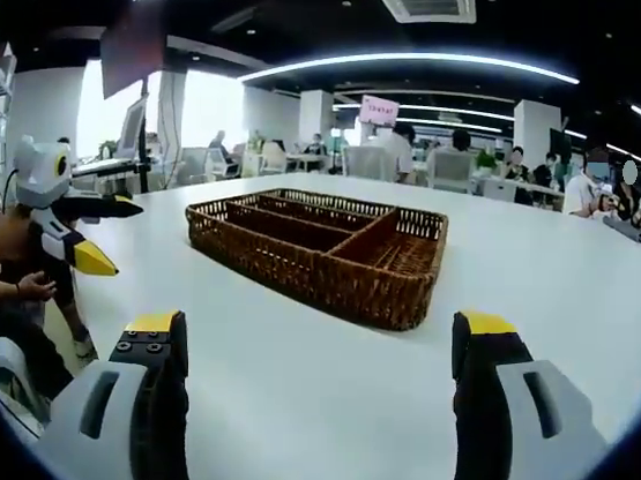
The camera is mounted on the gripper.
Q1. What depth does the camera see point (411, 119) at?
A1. 470.7 centimetres.

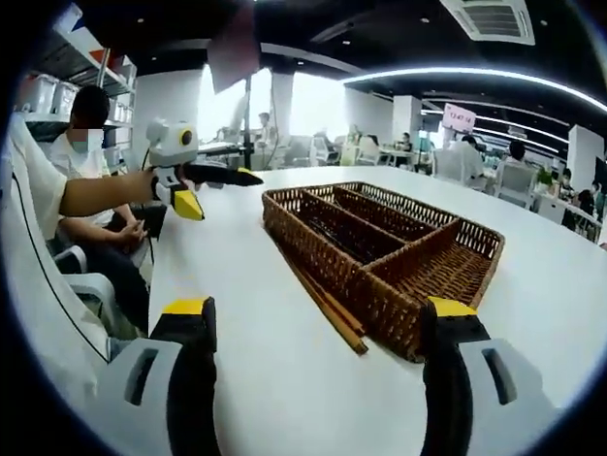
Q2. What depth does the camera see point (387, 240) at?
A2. 23.3 centimetres.

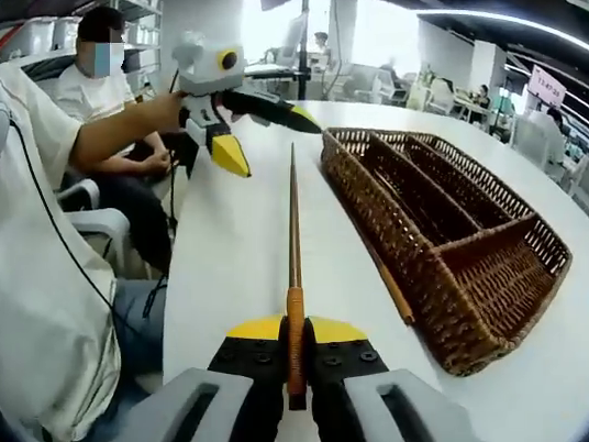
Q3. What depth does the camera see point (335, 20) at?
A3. 294.4 centimetres.

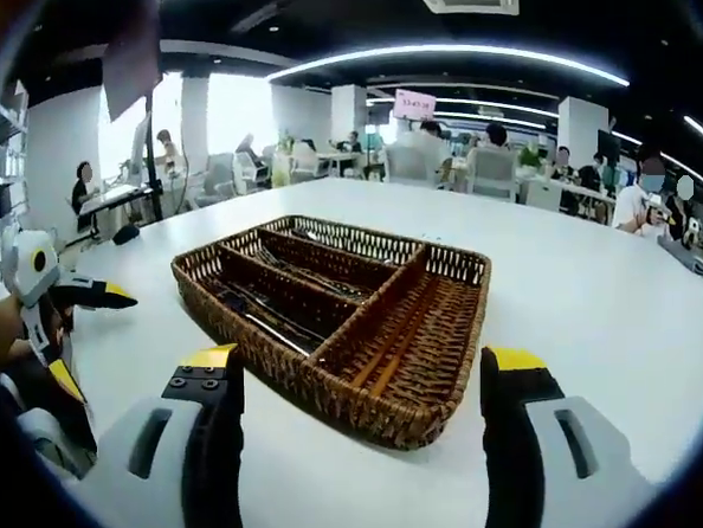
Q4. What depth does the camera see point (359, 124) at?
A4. 509.5 centimetres.

